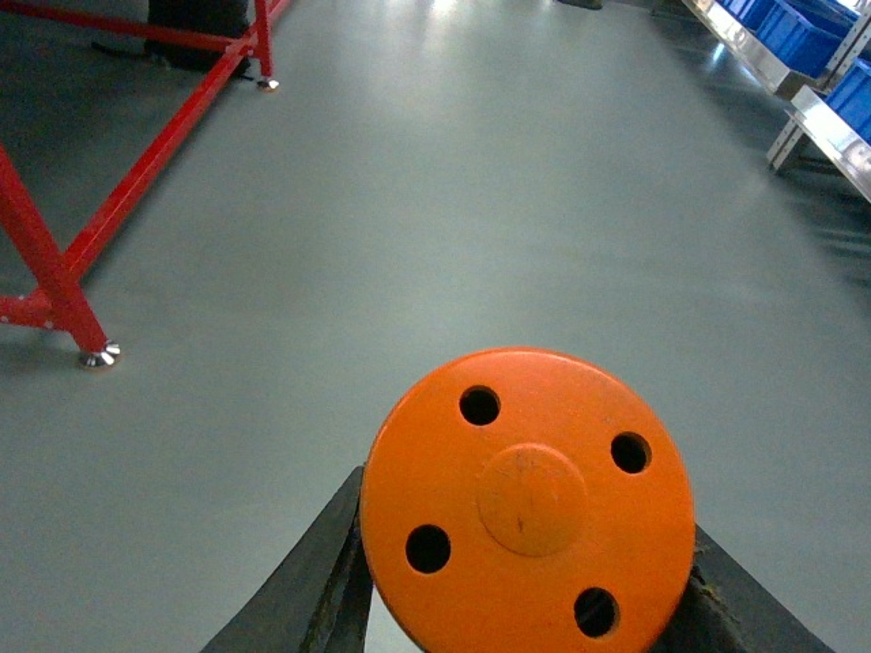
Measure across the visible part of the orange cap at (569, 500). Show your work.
Real span ≈ 4.5 cm
Opposite edges: (361, 500), (690, 500)
Apparent span = 690 - 361 = 329 px
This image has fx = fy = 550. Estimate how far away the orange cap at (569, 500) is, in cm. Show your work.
Depth = focal length · real span / apparent span = 550 · 4.5 / 329 = 7.5 cm
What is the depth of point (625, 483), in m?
0.07
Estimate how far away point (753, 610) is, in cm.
6.6
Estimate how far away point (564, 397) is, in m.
0.07
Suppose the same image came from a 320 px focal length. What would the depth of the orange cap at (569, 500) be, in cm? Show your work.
Depth = focal length · real span / apparent span = 320 · 4.5 / 329 = 4.4 cm
